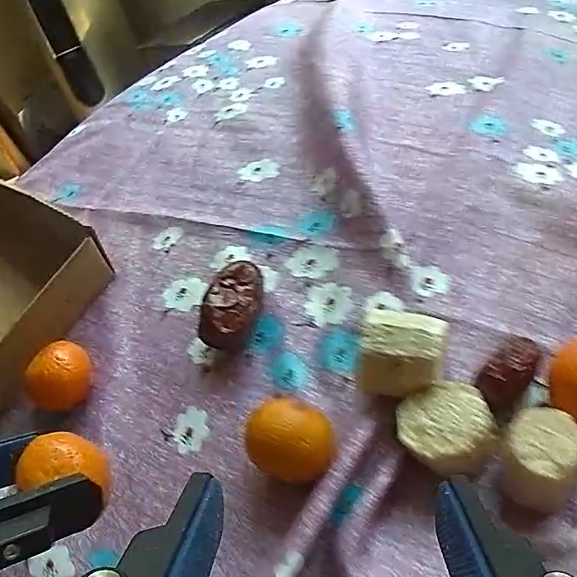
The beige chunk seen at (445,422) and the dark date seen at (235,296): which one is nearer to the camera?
beige chunk
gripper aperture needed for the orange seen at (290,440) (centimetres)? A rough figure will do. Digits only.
3
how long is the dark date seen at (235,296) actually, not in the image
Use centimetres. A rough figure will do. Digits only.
4
